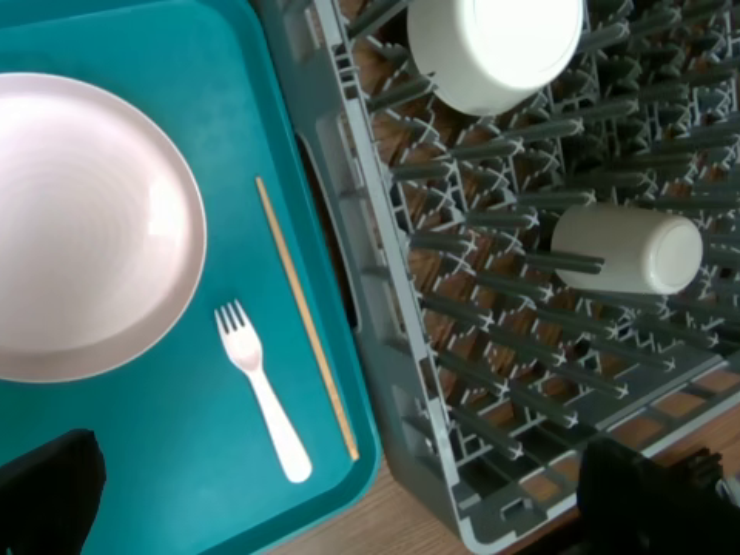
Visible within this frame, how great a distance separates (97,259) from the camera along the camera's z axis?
1.046 feet

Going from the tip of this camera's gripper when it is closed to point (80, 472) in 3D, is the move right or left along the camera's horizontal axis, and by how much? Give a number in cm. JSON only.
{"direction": "left", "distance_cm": 4.5}

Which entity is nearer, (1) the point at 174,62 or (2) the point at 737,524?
(2) the point at 737,524

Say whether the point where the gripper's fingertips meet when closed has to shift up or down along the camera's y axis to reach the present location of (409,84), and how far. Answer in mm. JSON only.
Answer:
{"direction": "up", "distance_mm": 156}

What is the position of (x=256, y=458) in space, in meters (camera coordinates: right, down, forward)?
(-0.088, 0.140, 0.383)

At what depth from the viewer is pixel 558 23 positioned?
32.3cm

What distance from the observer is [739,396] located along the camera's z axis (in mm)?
431

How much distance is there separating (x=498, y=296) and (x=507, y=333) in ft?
0.125

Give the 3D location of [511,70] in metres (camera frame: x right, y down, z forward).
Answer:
(0.088, -0.131, 0.320)

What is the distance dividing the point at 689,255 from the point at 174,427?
0.388 m

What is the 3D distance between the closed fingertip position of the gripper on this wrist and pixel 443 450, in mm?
254

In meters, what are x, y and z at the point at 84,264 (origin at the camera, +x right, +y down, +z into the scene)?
(-0.187, -0.009, 0.316)

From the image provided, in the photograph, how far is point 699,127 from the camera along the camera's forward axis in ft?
1.613

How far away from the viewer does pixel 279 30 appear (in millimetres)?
311

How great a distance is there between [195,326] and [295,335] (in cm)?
7.5

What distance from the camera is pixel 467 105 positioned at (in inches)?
13.68

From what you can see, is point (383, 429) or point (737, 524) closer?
point (737, 524)

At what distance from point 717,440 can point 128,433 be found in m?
0.616

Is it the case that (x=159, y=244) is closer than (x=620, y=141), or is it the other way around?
(x=159, y=244)

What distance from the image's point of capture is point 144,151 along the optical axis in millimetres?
318

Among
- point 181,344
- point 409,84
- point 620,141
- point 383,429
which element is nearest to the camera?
point 409,84

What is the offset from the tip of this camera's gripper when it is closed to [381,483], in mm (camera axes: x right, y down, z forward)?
(16, 146, 343)

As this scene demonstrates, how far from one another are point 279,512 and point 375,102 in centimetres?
32.5

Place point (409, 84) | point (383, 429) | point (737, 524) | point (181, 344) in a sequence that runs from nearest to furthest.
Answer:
point (737, 524) → point (409, 84) → point (181, 344) → point (383, 429)

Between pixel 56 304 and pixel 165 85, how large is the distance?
161mm

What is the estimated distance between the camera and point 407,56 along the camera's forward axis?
0.354 meters

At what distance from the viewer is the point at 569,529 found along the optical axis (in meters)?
0.513
